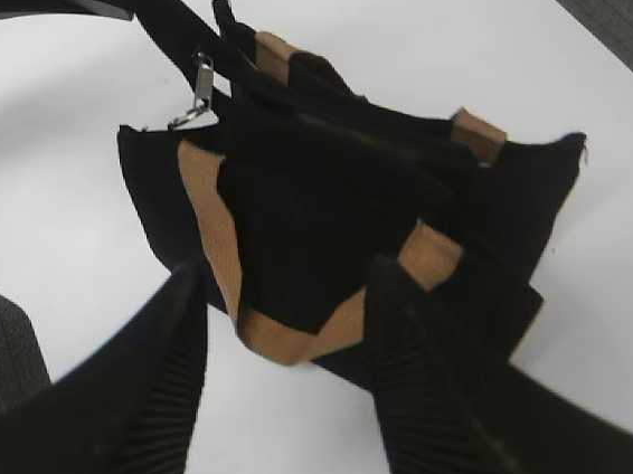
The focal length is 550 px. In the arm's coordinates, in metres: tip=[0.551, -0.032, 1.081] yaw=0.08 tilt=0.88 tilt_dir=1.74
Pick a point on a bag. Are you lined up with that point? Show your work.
Bag: at (323, 201)
Going straight down, the gripper lands at: (324, 412)
Error right in the image ≈ 0.008 m
Error up in the image ≈ 0.093 m
Image right, in the arm's axes = (cos(yaw), sin(yaw)) = (cos(0.08), sin(0.08)) = (0.997, 0.080)
Image up, in the arm's axes = (-sin(yaw), cos(yaw)) = (-0.080, 0.997)
Move = error right · image right + error up · image up = 0.008 · (0.997, 0.080) + 0.093 · (-0.080, 0.997) = (0.001, 0.093) m
New position = tip + move = (0.551, -0.032) + (0.001, 0.093) = (0.552, 0.061) m
Distance to move = √(0.001² + 0.093²) = 0.093 m
Lined up (within 0.02 m)? 0.093 ≥ 0.02, so no
